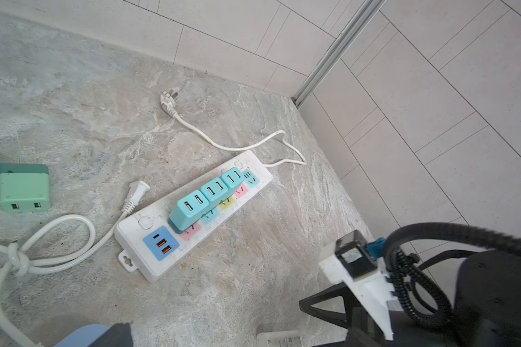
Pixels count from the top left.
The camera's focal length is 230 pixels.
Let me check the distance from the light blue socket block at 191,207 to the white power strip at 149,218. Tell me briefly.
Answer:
5.7 centimeters
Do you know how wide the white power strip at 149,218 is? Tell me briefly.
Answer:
Looks like 7.8 centimeters.
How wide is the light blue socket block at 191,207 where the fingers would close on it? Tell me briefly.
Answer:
Somewhere near 3.1 centimeters.
